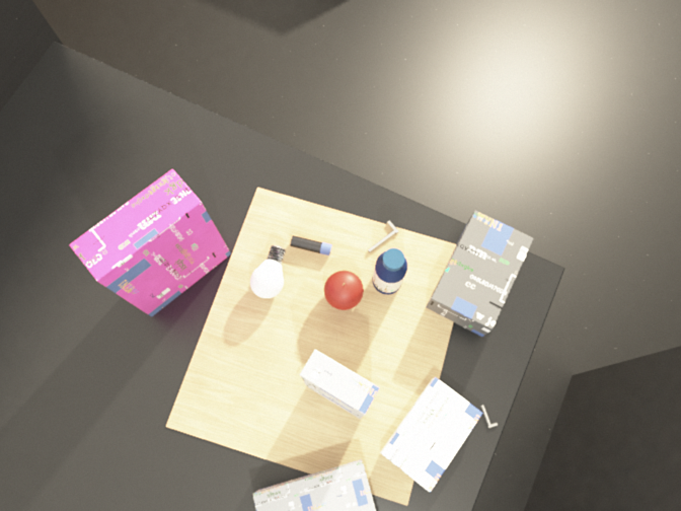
### Is the bulb at 269,274 further back in the scene than the box at 338,384?
yes

### Relative to the camera, is the spot at pixel 400,281 nearer than the spot at pixel 546,108?
yes

### I need to know: is the spot at pixel 426,122 over 200 cm from the camera?
no

### I need to know: is the spot at pixel 167,288 over 200 cm from the camera?
no

